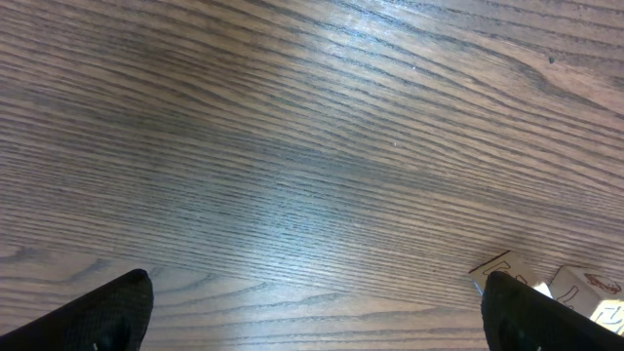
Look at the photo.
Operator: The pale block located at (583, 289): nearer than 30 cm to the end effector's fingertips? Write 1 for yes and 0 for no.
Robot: 1
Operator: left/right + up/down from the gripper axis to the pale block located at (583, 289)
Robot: 16.9 cm right, 7.7 cm down
